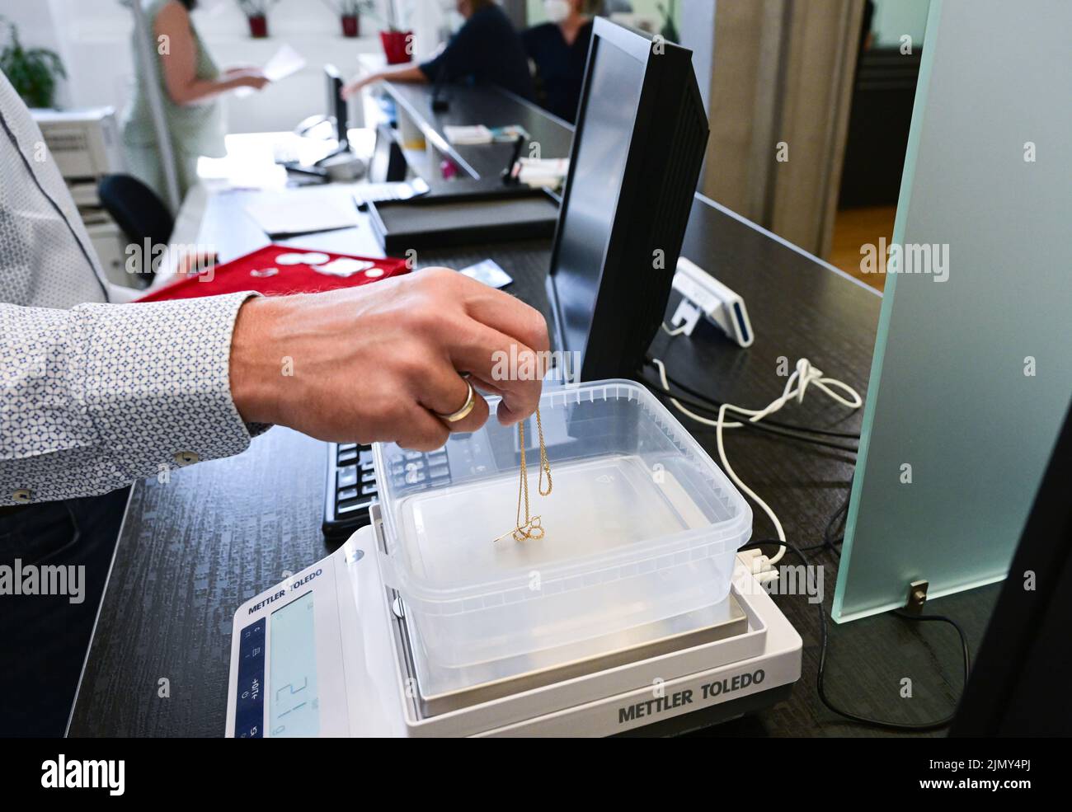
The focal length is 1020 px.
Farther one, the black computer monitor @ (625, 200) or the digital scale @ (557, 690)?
the black computer monitor
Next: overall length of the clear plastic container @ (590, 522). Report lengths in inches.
approx. 8.1 inches
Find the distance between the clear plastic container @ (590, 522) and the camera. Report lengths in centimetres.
approx. 60.4 centimetres
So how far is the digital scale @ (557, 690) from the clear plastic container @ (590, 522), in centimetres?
approx. 11.7 centimetres
